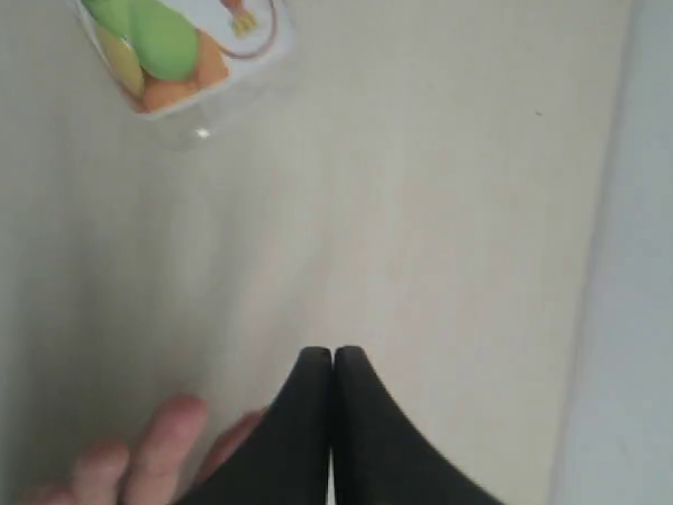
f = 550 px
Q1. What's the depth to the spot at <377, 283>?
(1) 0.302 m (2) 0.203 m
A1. 1

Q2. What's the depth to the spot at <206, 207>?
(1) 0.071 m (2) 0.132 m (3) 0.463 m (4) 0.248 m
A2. 4

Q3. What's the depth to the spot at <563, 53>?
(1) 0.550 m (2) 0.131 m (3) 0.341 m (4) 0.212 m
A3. 3

